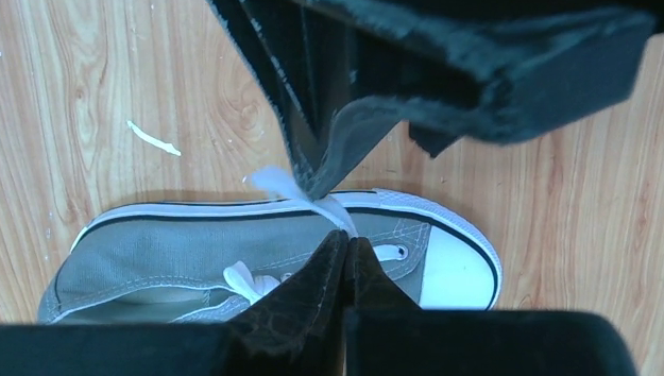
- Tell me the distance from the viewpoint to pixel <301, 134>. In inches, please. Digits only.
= 5.3
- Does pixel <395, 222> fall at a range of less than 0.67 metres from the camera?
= Yep.
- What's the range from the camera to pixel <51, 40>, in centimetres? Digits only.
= 25.3
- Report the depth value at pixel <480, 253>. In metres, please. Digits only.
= 0.271
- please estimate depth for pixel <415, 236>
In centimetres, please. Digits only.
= 26.5
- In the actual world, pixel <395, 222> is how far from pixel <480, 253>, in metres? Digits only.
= 0.056
